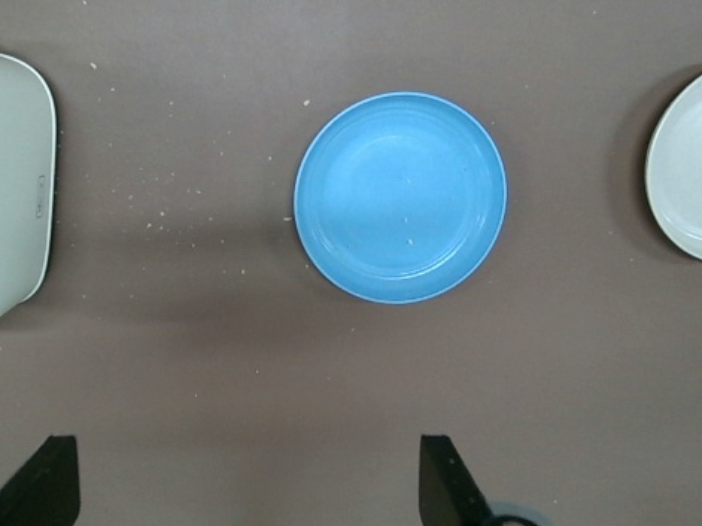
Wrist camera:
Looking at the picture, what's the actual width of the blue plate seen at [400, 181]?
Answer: 7.9 in
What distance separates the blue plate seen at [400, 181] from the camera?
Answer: 21.8 in
